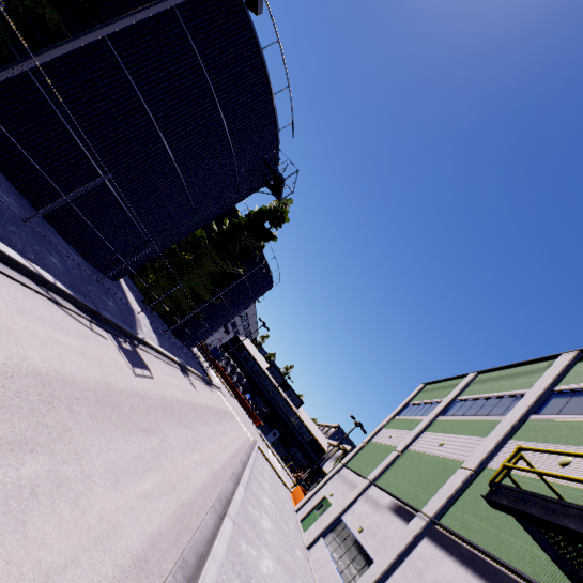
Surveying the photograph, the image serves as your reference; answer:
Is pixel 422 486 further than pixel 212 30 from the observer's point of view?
Yes

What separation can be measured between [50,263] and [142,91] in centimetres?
816

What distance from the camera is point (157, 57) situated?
13459 millimetres

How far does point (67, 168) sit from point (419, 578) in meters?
19.4

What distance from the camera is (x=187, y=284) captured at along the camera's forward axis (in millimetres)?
28278

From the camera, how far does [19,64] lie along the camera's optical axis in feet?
25.4

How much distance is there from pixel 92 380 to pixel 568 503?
8944 millimetres

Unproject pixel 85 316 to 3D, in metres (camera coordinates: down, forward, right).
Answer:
(0.73, 10.20, -6.35)

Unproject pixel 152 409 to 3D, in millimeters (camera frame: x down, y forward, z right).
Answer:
(3633, 10617, -4370)

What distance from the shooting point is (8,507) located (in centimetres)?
351

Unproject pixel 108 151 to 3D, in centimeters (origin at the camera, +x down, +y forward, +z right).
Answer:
(-595, 1383, -778)

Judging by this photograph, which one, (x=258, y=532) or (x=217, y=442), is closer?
(x=258, y=532)

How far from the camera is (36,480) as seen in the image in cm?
412

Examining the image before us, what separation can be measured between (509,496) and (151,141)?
654 inches

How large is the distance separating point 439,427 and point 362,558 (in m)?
8.74

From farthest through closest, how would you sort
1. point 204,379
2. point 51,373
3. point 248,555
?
point 204,379, point 248,555, point 51,373

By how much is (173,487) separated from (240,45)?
1724 cm

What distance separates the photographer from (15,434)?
14.0 ft

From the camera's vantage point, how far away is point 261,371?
73.2 meters

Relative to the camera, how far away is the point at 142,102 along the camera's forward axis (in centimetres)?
1373

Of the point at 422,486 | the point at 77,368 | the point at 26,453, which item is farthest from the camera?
the point at 422,486

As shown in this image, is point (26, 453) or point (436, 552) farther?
point (436, 552)

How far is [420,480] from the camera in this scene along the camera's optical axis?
17.0 meters
